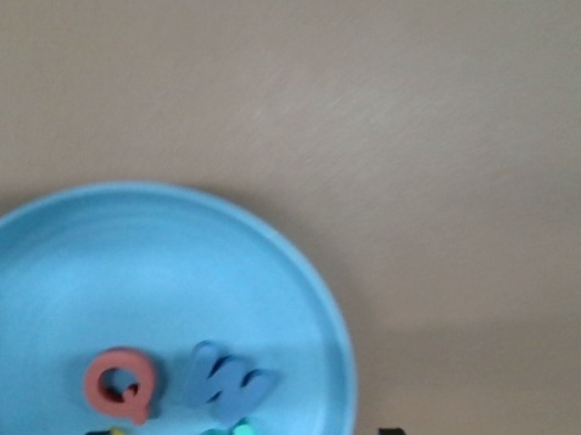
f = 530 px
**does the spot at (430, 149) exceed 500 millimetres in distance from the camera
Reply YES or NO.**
NO

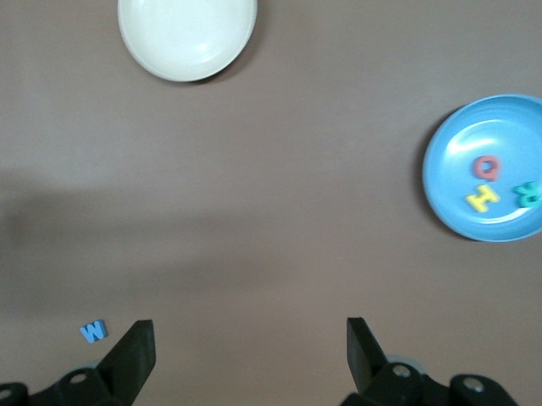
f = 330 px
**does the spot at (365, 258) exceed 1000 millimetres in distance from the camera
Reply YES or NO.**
NO

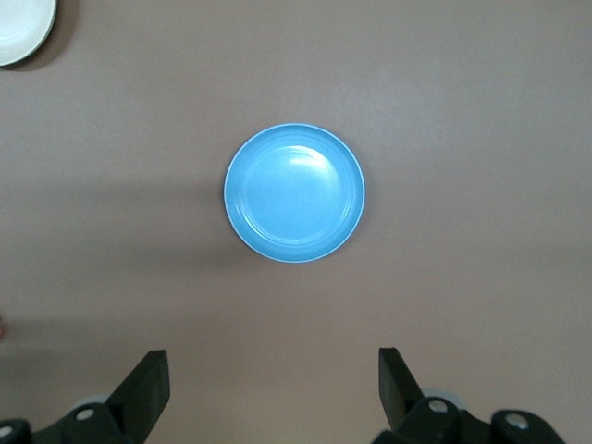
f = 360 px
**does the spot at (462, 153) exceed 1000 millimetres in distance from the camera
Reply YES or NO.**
NO

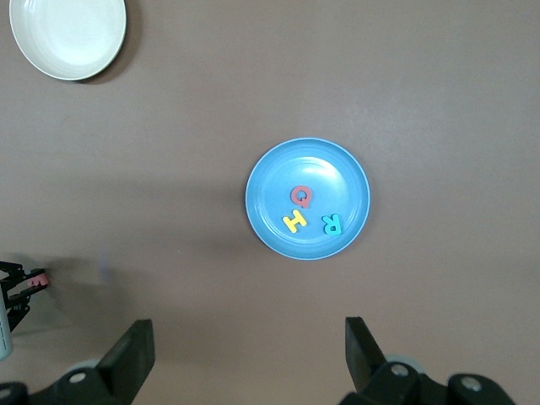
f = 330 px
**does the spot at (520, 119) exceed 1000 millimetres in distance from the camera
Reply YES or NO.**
NO

